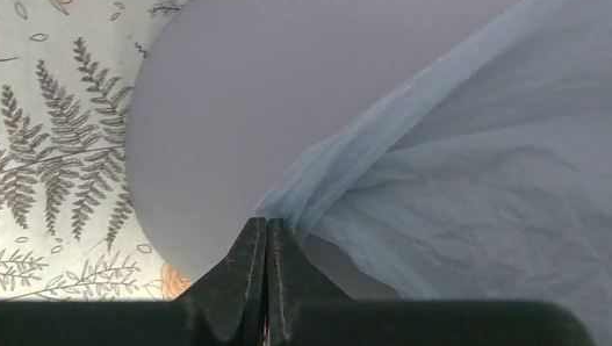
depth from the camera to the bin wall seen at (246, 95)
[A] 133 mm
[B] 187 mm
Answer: [B] 187 mm
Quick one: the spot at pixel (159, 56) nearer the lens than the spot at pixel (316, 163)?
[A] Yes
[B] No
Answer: [B] No
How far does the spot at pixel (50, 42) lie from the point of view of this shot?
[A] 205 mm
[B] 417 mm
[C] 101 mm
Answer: [A] 205 mm
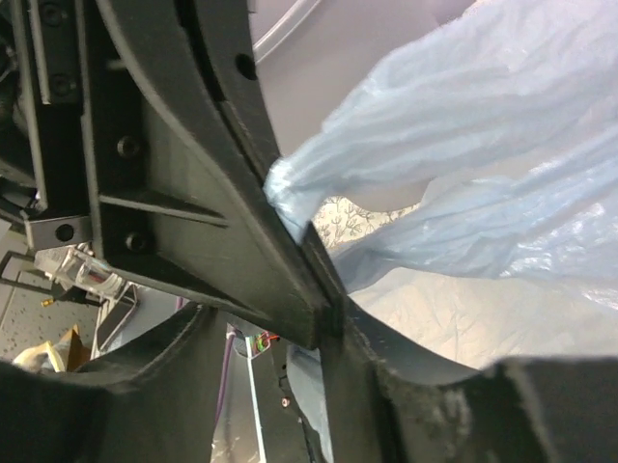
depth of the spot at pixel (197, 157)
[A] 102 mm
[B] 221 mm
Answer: [A] 102 mm
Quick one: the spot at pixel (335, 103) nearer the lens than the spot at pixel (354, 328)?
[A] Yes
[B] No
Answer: [B] No
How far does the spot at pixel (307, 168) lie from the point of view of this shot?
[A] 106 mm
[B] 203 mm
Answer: [A] 106 mm
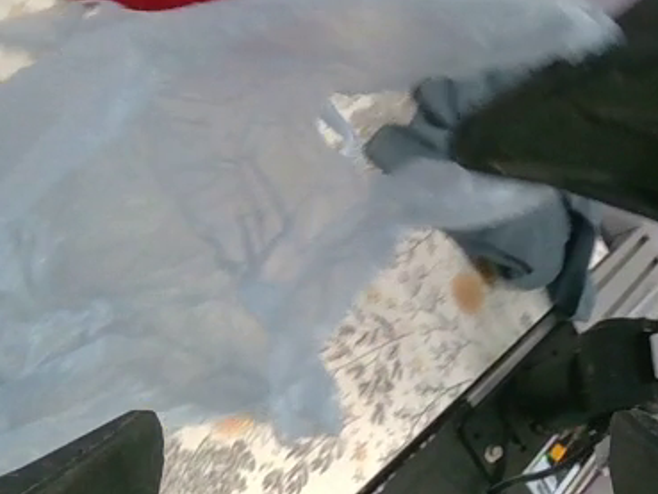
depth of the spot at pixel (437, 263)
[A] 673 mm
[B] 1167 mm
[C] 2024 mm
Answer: [A] 673 mm
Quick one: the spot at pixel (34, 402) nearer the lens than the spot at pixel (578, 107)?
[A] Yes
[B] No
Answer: [B] No
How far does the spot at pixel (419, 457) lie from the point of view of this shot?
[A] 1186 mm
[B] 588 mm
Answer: [B] 588 mm
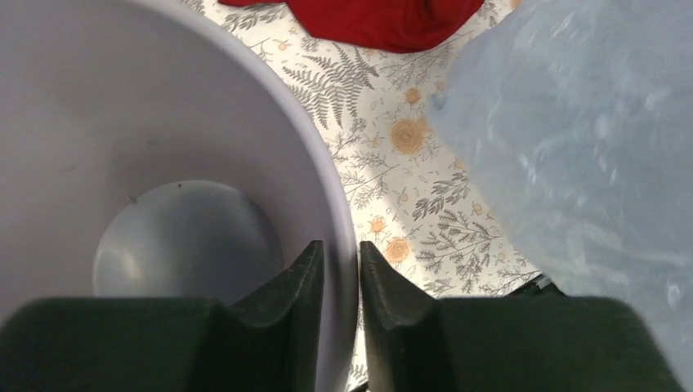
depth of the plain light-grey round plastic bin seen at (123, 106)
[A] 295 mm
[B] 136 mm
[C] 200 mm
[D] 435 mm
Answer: [C] 200 mm
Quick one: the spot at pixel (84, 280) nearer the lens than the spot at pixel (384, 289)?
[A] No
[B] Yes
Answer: [A] No
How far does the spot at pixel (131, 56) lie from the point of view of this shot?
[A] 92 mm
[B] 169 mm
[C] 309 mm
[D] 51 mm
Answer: [B] 169 mm
